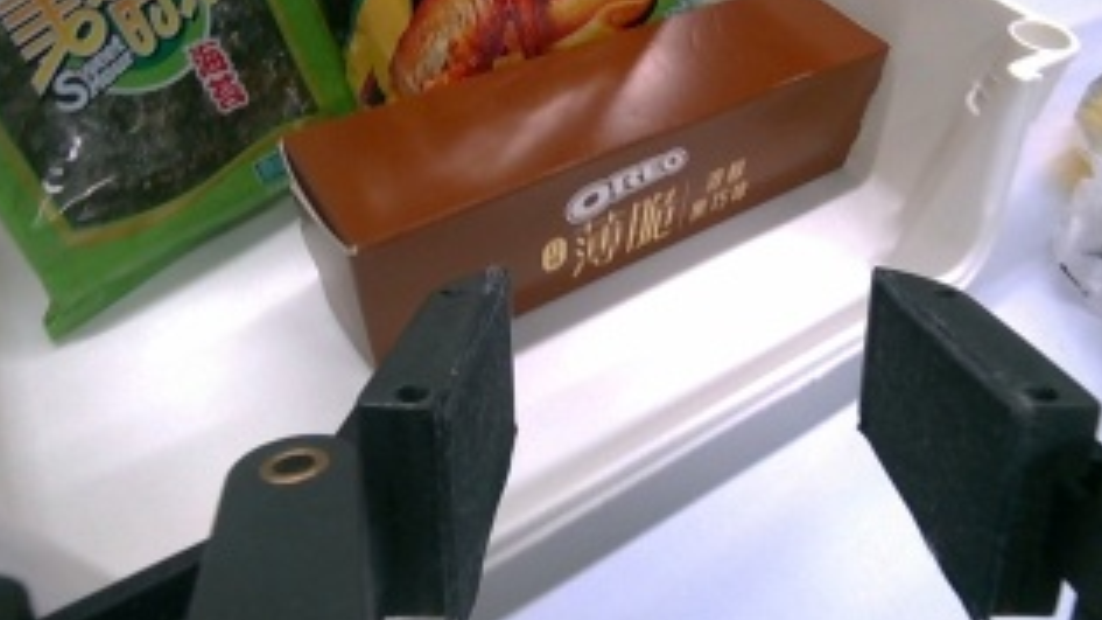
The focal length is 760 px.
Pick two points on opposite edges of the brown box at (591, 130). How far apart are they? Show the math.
Real size ≈ 6.5 cm
Edges: (565, 52), (634, 258)
Apparent size = √((634 - 565)² + (258 - 52)²) = 217 px
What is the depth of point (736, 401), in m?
0.18
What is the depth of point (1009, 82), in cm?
19.4
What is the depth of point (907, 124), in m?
0.26
